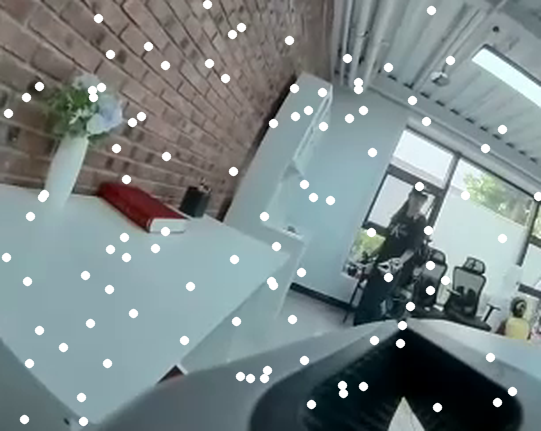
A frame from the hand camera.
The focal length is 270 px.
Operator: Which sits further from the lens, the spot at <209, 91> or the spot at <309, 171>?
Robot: The spot at <309, 171>.
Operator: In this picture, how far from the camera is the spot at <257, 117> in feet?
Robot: 6.0 ft.
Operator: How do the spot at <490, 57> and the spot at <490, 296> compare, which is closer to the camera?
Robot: The spot at <490, 57>.
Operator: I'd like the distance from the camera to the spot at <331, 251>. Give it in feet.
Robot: 10.2 ft.
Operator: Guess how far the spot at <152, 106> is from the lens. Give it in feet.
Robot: 3.2 ft.
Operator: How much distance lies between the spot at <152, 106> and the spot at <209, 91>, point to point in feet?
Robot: 1.1 ft.
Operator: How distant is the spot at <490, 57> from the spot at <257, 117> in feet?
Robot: 5.7 ft.
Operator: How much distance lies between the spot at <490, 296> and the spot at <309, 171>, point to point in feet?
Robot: 9.5 ft.
